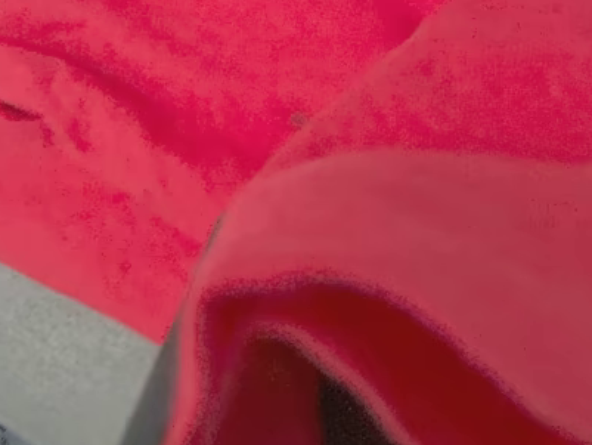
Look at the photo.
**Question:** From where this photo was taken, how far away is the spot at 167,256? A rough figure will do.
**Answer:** Looks like 21 centimetres.

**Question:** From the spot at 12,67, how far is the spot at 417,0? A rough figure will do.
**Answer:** About 13 centimetres apart.

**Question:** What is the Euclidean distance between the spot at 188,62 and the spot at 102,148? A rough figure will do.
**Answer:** Roughly 4 centimetres.

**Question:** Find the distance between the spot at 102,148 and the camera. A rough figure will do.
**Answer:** The camera is 21 centimetres from the spot at 102,148.

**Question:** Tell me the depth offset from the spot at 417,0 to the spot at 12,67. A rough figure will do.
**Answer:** By about 5 centimetres.

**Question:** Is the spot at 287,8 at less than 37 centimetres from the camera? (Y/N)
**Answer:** Y

